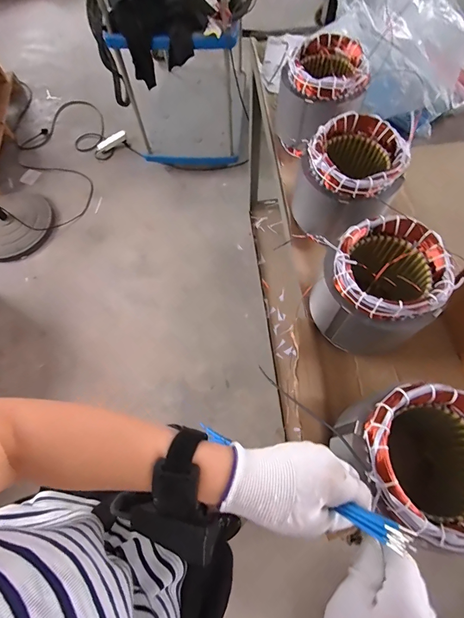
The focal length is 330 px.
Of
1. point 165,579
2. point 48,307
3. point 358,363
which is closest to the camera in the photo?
point 165,579

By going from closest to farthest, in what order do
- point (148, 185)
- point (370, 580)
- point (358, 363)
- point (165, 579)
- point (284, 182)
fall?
point (370, 580) < point (165, 579) < point (358, 363) < point (284, 182) < point (148, 185)

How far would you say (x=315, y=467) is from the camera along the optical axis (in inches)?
10.38

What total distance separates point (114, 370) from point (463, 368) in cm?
136.2

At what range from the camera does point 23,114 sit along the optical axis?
83.89 inches

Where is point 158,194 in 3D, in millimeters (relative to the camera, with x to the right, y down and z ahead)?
(-406, -635, 1831)

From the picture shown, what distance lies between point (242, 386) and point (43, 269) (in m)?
1.119

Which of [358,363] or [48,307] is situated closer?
[358,363]

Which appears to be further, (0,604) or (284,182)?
(284,182)

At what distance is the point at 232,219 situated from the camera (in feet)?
5.587

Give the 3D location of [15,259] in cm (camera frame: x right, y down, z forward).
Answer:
(-106.7, -24.5, 162.4)

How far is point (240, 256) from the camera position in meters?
1.608

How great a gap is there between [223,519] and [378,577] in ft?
3.435

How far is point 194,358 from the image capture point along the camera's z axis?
1.484 meters

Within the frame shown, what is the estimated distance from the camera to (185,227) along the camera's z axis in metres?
1.742

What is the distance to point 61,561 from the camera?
20.5 cm

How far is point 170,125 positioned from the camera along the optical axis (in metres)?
1.802

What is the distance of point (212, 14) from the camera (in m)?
1.171

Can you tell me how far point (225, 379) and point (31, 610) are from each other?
3.953 ft

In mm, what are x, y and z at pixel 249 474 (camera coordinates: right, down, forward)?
(13, 127, 253)

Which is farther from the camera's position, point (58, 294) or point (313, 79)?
point (58, 294)

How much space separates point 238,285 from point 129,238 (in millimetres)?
636

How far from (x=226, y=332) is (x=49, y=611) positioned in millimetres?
1322
